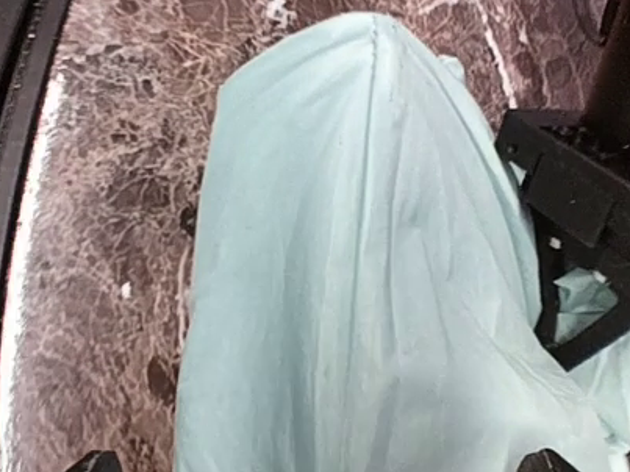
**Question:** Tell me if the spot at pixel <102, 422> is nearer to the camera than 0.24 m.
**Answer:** Yes

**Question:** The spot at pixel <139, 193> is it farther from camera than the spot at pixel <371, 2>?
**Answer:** No

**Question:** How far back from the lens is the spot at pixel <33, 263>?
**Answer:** Around 0.160 m

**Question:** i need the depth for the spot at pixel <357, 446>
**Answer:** Around 0.103 m

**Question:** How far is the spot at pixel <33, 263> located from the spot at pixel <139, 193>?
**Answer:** Around 0.044 m

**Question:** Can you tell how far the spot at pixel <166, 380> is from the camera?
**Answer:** Around 0.166 m

